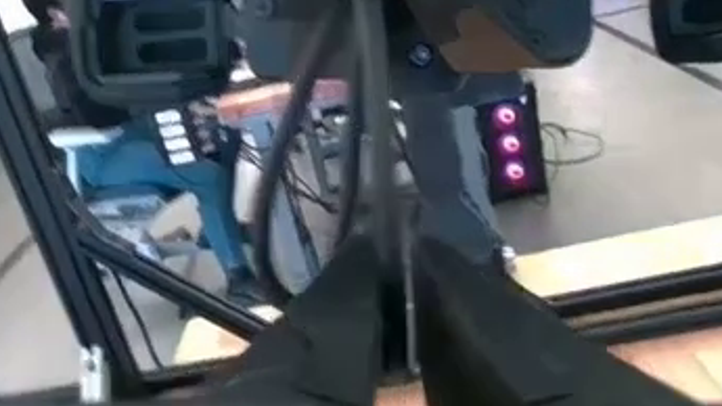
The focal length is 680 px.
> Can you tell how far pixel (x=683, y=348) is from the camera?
Roughly 2.2 feet.
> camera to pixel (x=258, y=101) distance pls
Roughly 6.2 feet from the viewpoint.
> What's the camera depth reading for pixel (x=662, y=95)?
Pixel (x=662, y=95) sits about 11.4 feet away.
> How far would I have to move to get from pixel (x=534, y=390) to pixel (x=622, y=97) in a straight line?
approx 12.5 feet
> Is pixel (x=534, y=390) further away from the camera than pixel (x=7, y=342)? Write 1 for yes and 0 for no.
0
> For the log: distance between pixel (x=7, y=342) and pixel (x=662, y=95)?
Somewhere around 10.6 feet.
